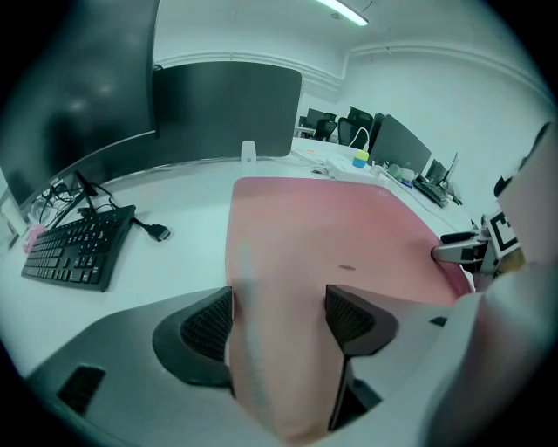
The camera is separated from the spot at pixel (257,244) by 14.9 cm.
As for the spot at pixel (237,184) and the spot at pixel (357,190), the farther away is the spot at pixel (357,190).
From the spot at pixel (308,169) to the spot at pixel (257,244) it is 28.8 cm.
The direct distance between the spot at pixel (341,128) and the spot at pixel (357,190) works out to 125.5 cm.
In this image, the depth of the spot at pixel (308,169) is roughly 35.2 cm.
